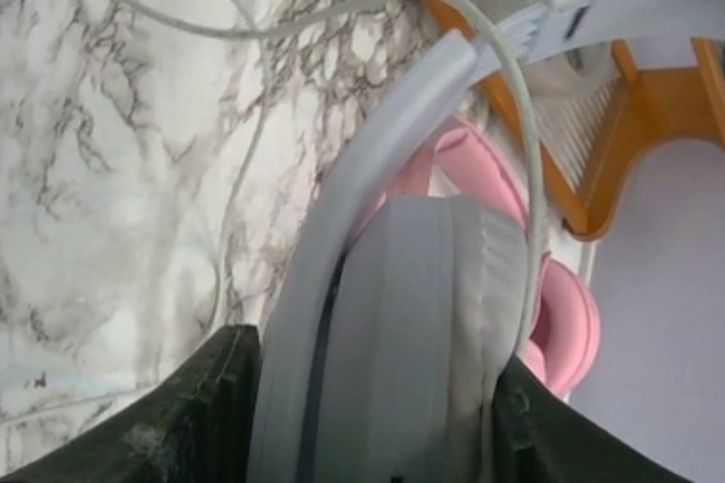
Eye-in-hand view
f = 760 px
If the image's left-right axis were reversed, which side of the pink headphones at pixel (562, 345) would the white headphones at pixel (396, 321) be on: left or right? right
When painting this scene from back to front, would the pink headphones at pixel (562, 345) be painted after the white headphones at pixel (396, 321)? no
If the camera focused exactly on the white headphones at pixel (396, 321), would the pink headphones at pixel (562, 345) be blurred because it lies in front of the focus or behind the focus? behind the focus
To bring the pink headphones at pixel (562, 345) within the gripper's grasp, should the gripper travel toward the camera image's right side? yes
